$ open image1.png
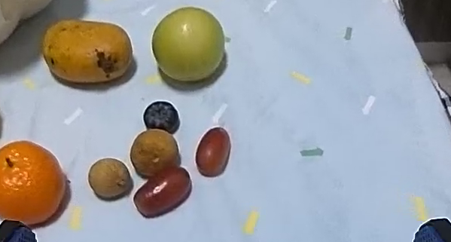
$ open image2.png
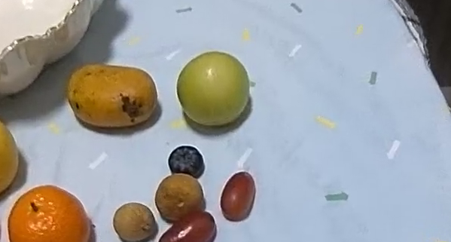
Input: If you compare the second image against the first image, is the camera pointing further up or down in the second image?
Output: up
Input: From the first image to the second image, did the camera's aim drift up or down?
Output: up
